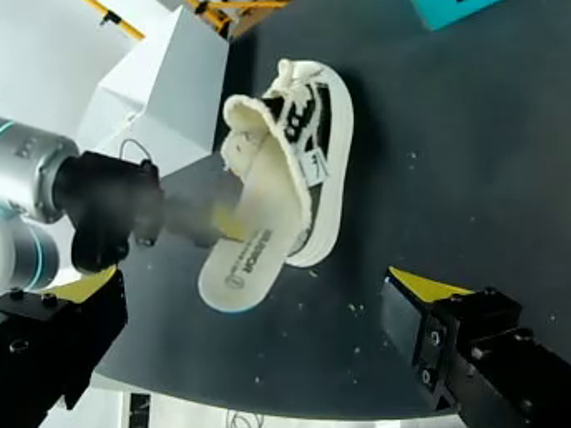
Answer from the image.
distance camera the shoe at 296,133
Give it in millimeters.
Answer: 355 millimeters
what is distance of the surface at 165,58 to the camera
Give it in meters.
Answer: 0.52 meters
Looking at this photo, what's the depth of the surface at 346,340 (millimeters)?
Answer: 322 millimeters
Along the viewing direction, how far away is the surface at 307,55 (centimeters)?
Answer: 51 centimeters
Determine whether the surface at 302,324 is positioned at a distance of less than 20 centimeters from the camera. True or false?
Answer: false
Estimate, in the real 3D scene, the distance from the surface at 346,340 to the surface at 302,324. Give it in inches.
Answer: 2 inches
